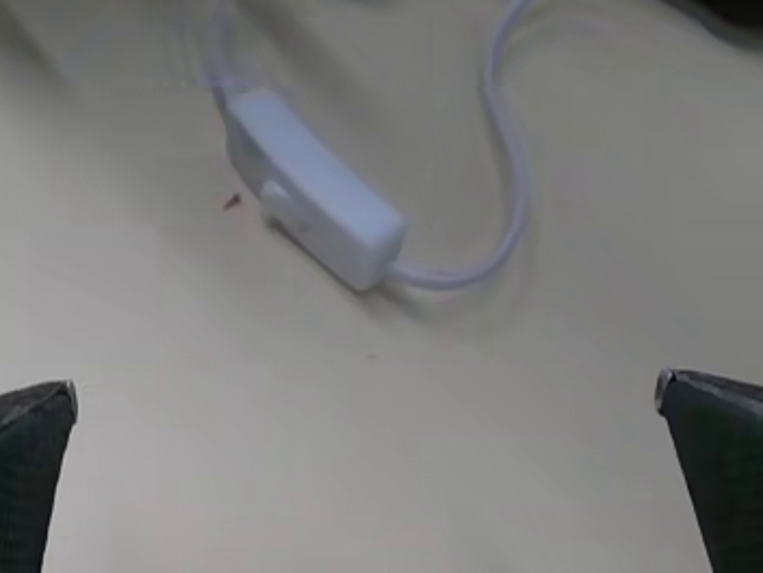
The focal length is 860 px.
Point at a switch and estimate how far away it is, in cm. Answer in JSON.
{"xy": [308, 200], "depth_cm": 22.7}
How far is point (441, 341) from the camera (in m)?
0.23
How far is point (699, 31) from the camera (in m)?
0.32
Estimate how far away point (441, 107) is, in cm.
27.1
